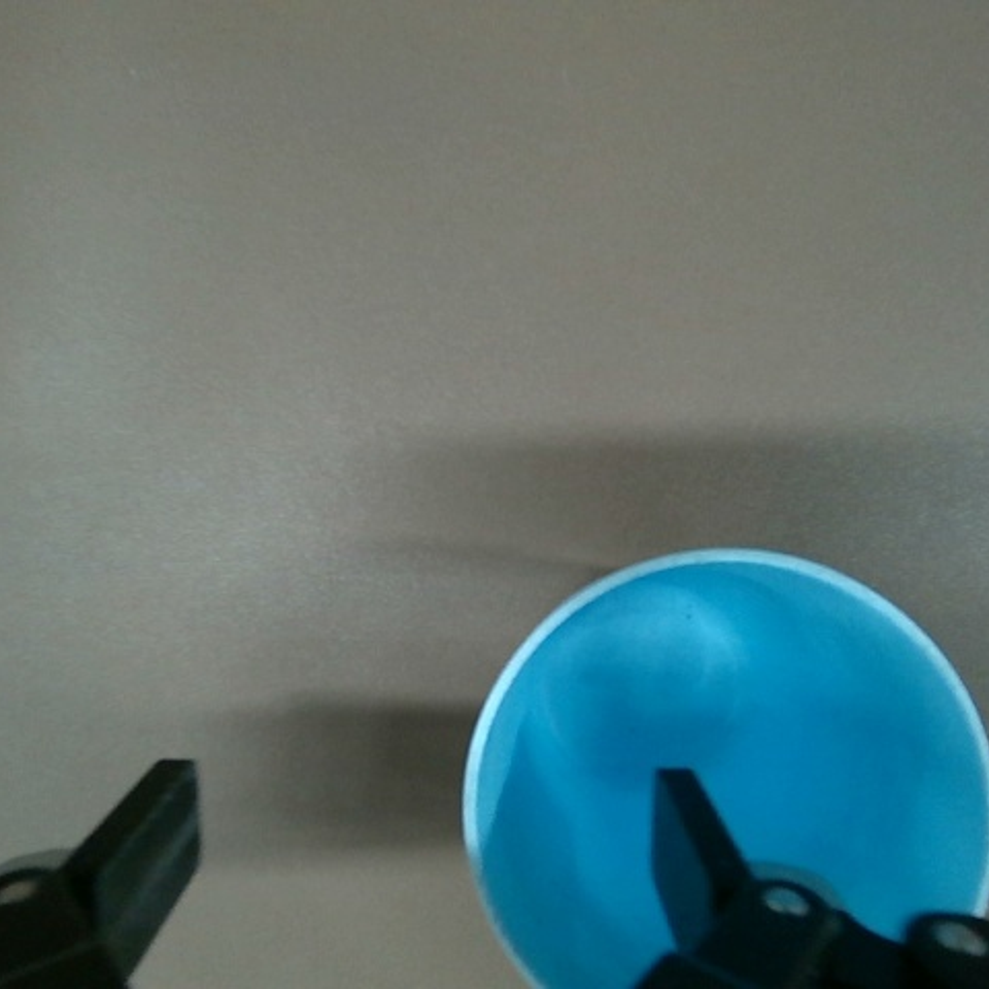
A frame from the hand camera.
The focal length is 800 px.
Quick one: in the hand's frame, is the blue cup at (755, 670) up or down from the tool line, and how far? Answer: The gripper should go 0.021 metres up.
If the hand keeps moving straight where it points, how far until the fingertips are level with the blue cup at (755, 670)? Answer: 0.026 metres more.
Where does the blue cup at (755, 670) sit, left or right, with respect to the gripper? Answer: Right for the blue cup at (755, 670).
